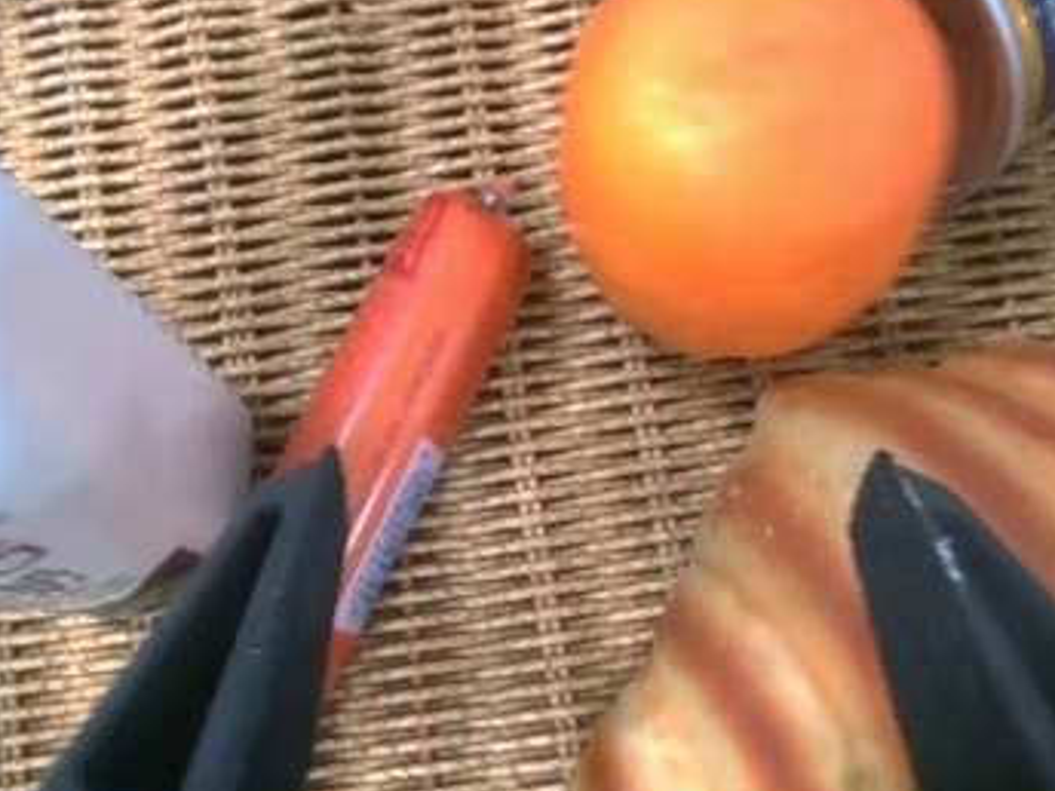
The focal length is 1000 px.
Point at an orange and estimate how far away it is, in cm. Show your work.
Location: (752, 154)
Edge pixels: (556, 168), (952, 168)
Size in the image = 952 - 556 = 396 px
Real size: about 6.8 cm
Depth = focal length * real size / size in the image = 1000 * 6.8 / 396 = 17.2 cm
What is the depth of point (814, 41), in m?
0.157
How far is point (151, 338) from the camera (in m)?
0.155
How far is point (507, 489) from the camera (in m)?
0.224
